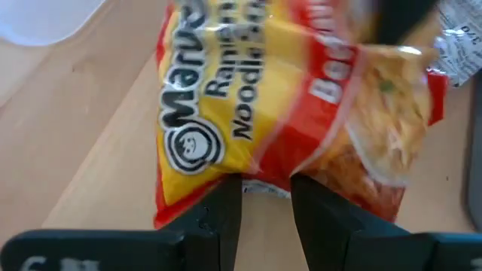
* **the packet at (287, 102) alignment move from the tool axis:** 0.005 m to the right, 0.039 m up.
